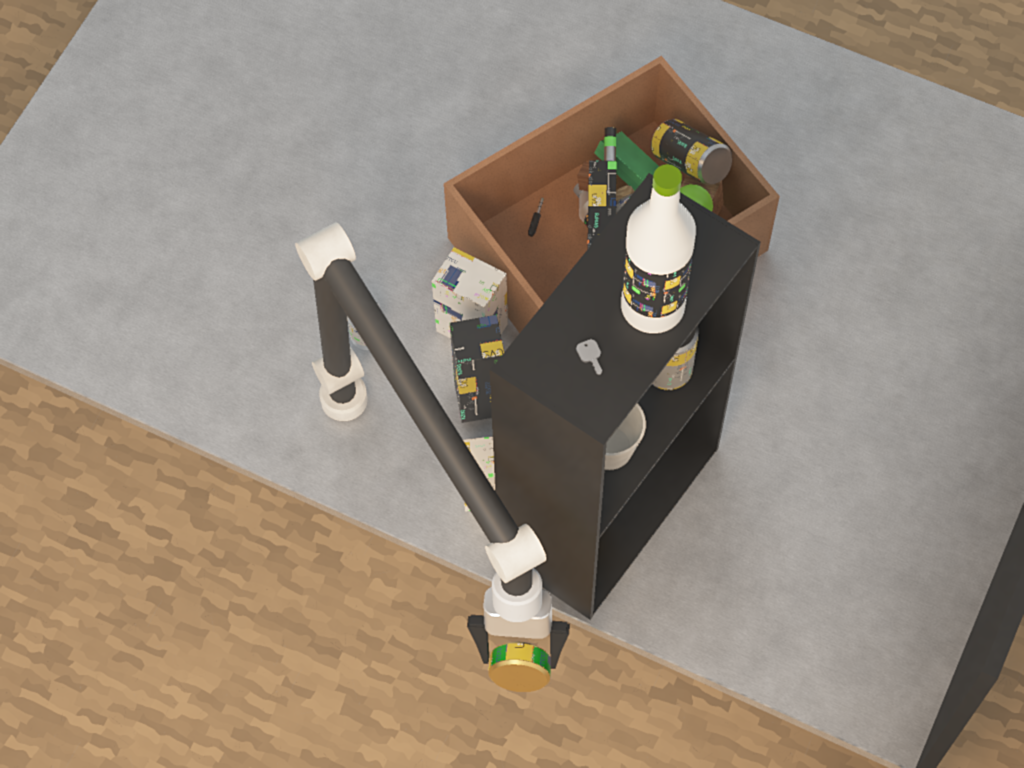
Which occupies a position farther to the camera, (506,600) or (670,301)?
(506,600)

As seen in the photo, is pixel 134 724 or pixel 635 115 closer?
pixel 635 115

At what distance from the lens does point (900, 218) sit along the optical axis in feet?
10.780

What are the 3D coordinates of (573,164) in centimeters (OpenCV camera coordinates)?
(9.7, -34.7, 331.2)

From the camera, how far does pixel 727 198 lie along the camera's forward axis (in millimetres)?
3267

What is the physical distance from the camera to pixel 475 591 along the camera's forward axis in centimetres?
368.3

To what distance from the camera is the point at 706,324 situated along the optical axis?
9.190ft

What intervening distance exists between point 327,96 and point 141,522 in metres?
0.874

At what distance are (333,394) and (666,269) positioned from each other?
885 millimetres

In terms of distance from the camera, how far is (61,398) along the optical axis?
151.44 inches

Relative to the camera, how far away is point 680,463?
3.110 meters

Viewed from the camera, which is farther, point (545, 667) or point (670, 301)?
point (545, 667)

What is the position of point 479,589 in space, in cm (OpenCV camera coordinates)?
(-5.7, 36.1, 368.5)

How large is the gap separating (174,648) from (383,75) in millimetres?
1060

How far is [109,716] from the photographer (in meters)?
3.595

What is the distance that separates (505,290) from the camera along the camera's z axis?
310.5cm

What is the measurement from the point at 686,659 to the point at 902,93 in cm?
102.0
